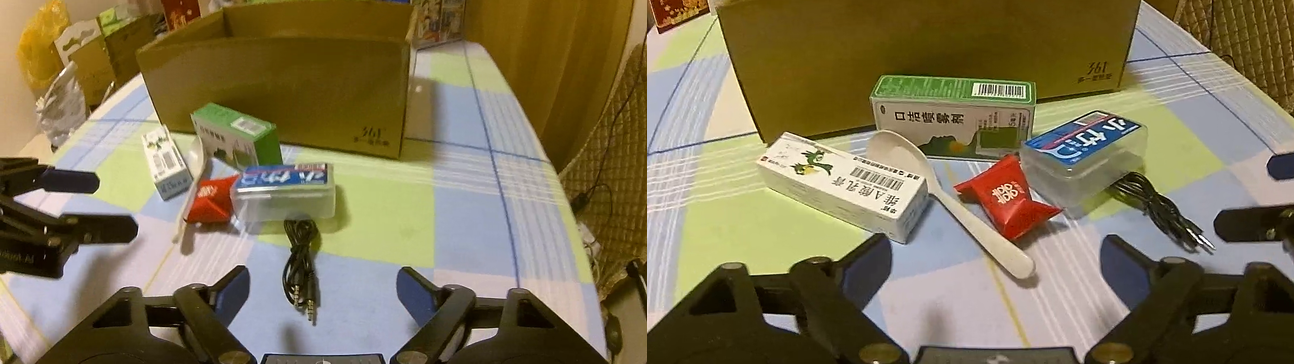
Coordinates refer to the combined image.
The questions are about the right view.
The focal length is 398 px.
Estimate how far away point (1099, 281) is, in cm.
24.2
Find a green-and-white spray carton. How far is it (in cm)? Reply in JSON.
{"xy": [954, 116], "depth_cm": 29.2}
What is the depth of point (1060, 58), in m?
0.350
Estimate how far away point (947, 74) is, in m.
0.324
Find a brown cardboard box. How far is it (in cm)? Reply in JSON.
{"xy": [930, 39], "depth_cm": 29.7}
